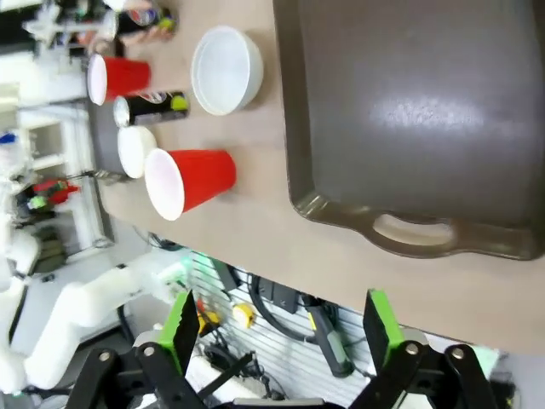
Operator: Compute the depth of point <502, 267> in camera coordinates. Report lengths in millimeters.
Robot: Depth: 241 millimeters.
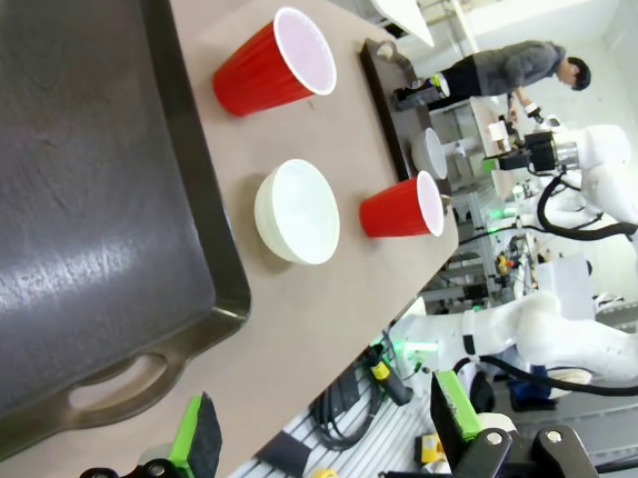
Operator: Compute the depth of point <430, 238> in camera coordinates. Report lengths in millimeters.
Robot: Depth: 853 millimeters.
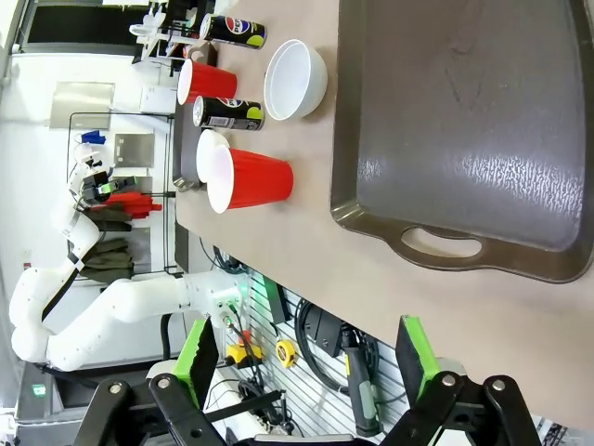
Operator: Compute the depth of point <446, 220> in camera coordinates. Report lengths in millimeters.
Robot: Depth: 295 millimeters.
